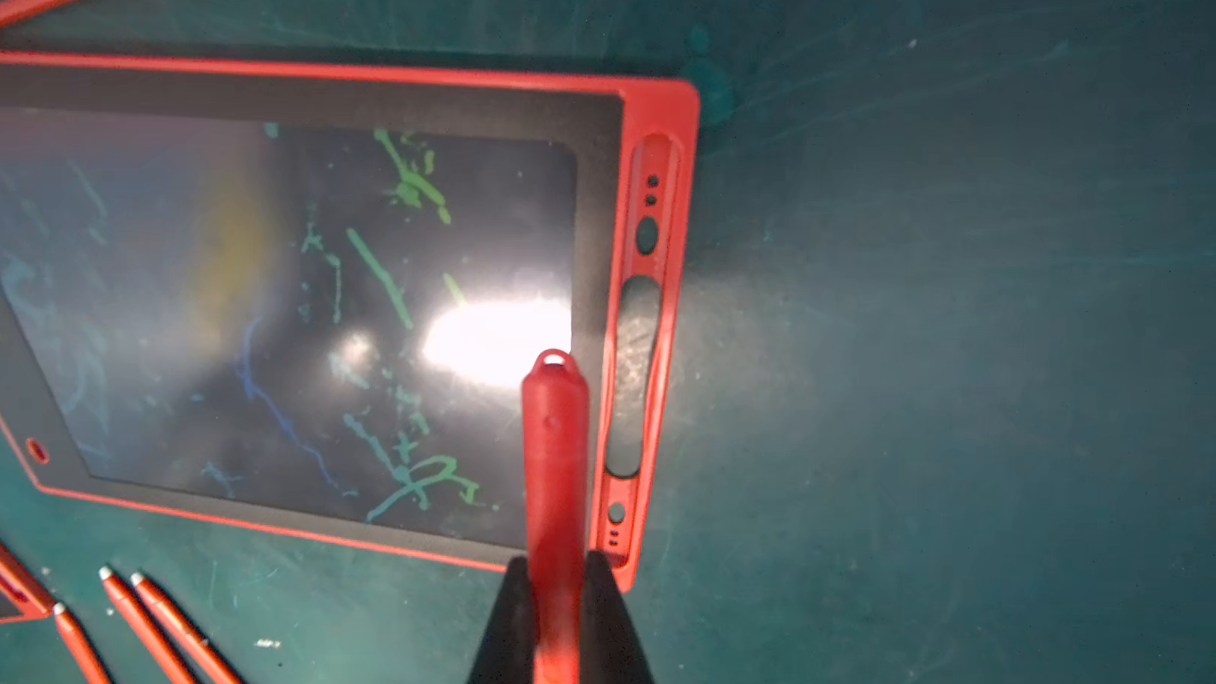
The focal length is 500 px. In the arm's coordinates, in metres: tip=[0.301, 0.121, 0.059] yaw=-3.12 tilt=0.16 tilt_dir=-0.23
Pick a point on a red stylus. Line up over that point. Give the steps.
Red stylus: pixel (555, 442)
Spot straight below the gripper: (549, 591)
Error right in the image ≈ 0.001 m
Error up in the image ≈ 0.033 m
Image right, in the arm's axes = (cos(yaw), sin(yaw)) = (cos(-3.12), sin(-3.12)) = (-1.000, -0.022)
Image up, in the arm's axes = (-sin(yaw), cos(yaw)) = (0.022, -1.000)
Move = error right × image right + error up × image up = 0.001 × (-1.000, -0.022) + 0.033 × (0.022, -1.000) = (0.000, -0.033) m
New position = tip + move = (0.301, 0.121) + (0.000, -0.033) = (0.301, 0.088) m
Length of the move = √(0.000² + (-0.033)²) = 0.033 m
Lined up before moving (within 0.02 m)? 0.033 ≥ 0.02, so no
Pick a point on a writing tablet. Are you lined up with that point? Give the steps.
Writing tablet: pixel (645, 109)
Spot straight below the gripper: (549, 591)
Error right in the image ≈ 0.013 m
Error up in the image ≈ 0.077 m
Image right, in the arm's axes = (cos(yaw), sin(yaw)) = (cos(-3.12), sin(-3.12)) = (-1.000, -0.022)
Image up, in the arm's axes = (-sin(yaw), cos(yaw)) = (0.022, -1.000)
Move = error right × image right + error up × image up = 0.013 × (-1.000, -0.022) + 0.077 × (0.022, -1.000) = (-0.011, -0.077) m
New position = tip + move = (0.301, 0.121) + (-0.011, -0.077) = (0.290, 0.044) m
Length of the move = √((-0.011)² + (-0.077)²) = 0.078 m
Lined up (within 0.02 m)? 0.078 ≥ 0.02, so no
